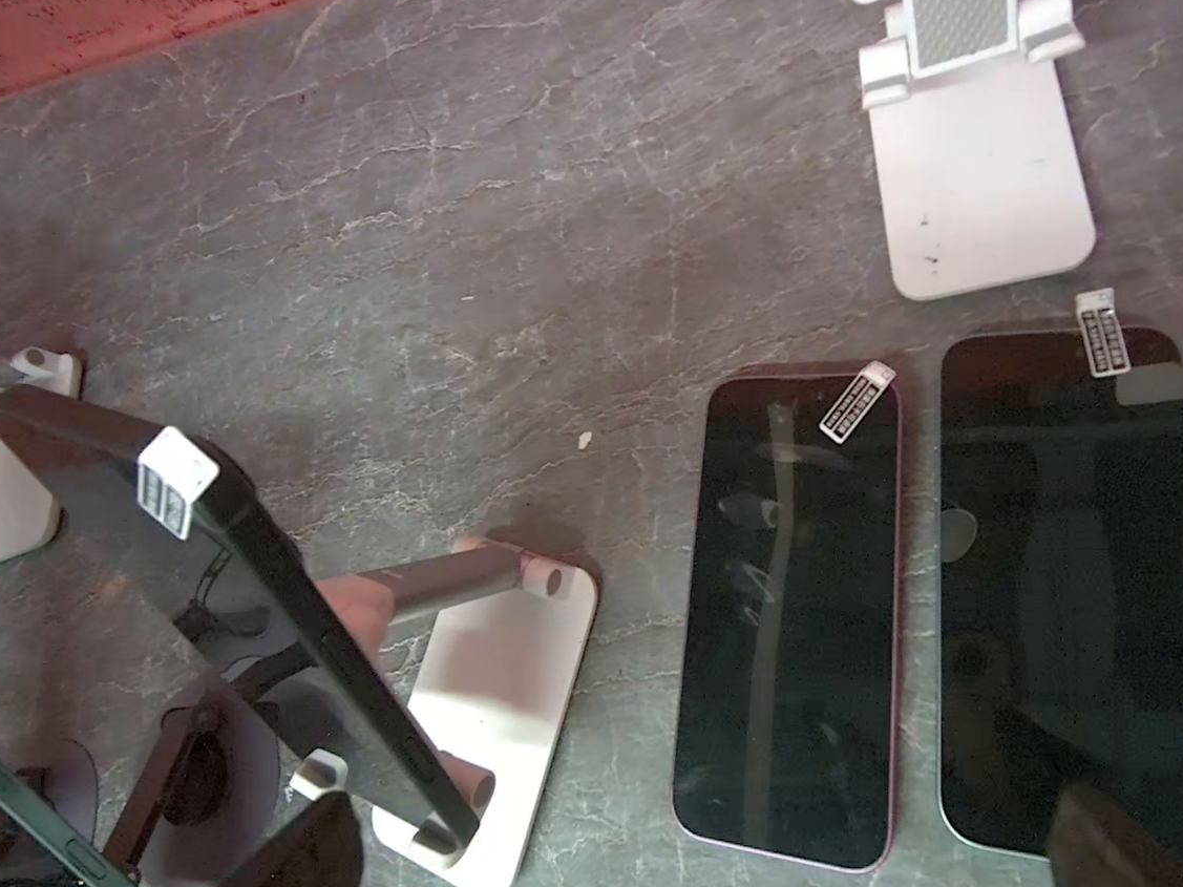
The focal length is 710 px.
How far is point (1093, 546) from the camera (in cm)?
21.2
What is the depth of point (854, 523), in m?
0.237
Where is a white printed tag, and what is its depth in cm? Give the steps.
Location: (878, 374)
Endpoints: (828, 436), (885, 364)
Apparent span = √((885 - 828)² + (436 - 364)²) = 92 px
Real span ≈ 3.0 cm
Depth = focal length · real span / apparent span = 710 · 3.0 / 92 = 23.2 cm
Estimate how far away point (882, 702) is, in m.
0.220
